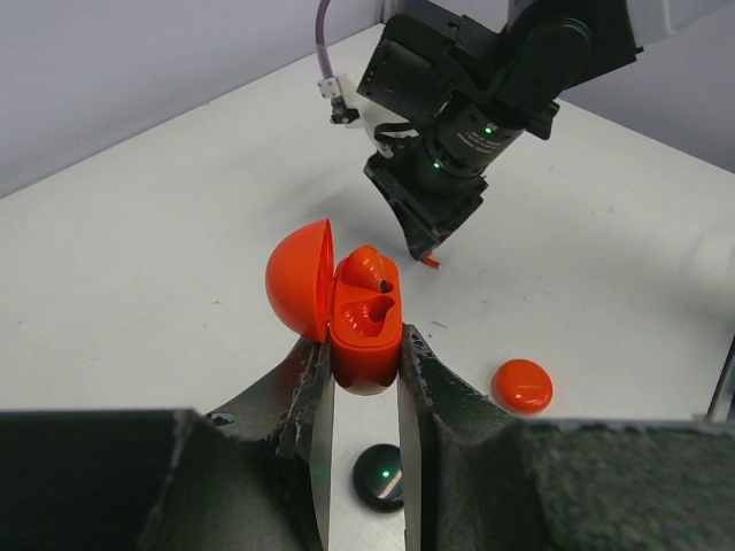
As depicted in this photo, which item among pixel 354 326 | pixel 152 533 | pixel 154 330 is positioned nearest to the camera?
pixel 152 533

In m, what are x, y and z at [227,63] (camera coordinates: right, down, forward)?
(-0.209, -0.323, 0.667)

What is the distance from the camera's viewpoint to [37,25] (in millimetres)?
468

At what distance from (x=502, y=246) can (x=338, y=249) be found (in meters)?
0.184

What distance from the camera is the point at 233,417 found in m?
0.074

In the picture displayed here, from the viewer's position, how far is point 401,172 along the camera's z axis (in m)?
0.394

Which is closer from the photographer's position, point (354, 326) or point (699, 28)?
point (354, 326)

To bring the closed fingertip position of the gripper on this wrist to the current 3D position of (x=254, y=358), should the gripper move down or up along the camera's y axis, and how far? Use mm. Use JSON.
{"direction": "down", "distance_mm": 52}

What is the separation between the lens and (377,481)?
0.327m

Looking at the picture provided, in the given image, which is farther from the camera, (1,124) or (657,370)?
(1,124)

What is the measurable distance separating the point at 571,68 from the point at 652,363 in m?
0.305

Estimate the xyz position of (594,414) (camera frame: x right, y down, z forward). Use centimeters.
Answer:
(19.7, 11.7, 38.9)

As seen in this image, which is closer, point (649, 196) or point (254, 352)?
point (254, 352)

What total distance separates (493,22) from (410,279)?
543 mm

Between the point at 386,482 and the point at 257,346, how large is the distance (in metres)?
0.166

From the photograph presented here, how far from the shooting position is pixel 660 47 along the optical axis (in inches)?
24.49

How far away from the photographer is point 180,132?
0.598 meters

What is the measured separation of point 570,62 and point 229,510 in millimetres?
284

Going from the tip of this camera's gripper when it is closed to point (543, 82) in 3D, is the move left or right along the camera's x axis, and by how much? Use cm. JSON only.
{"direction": "right", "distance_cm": 10.4}

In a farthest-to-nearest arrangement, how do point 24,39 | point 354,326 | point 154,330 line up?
point 24,39, point 154,330, point 354,326

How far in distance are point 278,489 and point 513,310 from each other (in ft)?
1.396

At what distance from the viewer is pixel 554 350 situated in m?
0.426

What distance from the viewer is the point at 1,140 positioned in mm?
496

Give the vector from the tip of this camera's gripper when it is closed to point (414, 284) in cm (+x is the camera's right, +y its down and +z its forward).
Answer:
(4.7, -1.4, 31.5)

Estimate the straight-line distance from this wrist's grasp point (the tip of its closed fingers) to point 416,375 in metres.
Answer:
0.053

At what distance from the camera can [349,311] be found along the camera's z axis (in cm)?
13.1

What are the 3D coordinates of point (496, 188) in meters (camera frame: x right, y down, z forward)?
(0.162, -0.115, 0.566)
